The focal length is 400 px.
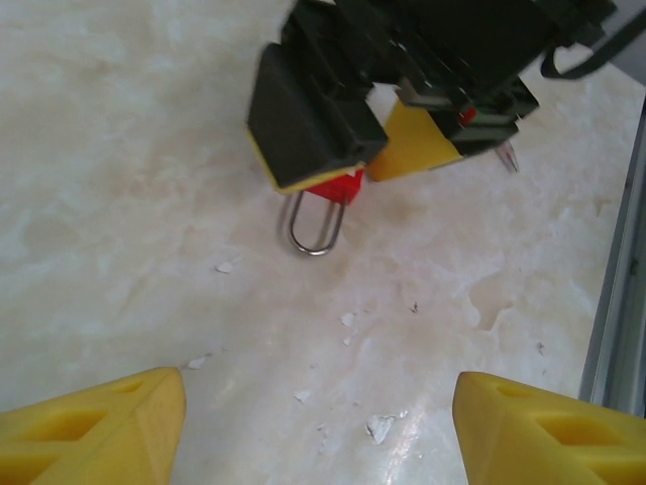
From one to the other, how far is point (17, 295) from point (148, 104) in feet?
0.43

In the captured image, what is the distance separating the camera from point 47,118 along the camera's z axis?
0.733ft

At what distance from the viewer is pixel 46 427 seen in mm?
69

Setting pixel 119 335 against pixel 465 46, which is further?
pixel 119 335

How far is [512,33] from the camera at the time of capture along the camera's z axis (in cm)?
13.5

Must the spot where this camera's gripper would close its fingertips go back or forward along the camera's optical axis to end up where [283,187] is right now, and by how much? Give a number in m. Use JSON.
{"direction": "forward", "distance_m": 0.077}

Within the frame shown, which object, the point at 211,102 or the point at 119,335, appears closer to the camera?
the point at 119,335

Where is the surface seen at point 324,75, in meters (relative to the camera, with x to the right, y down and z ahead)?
(0.003, -0.065, 0.150)

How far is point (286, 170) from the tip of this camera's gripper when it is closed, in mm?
99

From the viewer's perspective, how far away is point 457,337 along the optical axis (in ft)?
0.77

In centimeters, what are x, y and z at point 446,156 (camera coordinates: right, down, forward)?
(7.3, -5.0, 22.2)

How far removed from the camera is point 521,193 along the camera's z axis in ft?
0.99

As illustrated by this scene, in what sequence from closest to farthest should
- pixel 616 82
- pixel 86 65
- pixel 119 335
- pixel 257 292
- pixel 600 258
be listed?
pixel 119 335 → pixel 257 292 → pixel 86 65 → pixel 600 258 → pixel 616 82

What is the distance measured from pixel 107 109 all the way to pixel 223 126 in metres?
0.07

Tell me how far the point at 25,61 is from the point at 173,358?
0.657ft

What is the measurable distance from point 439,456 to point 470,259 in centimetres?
12.2

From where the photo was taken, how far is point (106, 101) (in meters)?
0.24

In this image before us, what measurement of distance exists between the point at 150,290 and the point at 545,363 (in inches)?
9.23

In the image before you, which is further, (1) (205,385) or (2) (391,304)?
(2) (391,304)

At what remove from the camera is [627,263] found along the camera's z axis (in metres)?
0.30

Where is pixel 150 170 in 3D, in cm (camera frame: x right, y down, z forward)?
(-9.5, -4.3, 22.7)

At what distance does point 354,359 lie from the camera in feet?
0.70

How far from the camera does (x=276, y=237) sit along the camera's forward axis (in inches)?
9.08

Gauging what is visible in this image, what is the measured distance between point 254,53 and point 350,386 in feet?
0.78

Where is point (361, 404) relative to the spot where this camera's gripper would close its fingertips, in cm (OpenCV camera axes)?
(2.3, 4.7, 11.0)

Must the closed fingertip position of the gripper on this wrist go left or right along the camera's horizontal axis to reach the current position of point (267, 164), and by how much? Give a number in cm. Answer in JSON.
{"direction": "left", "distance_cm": 2.2}

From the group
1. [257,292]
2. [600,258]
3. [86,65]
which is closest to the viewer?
[257,292]
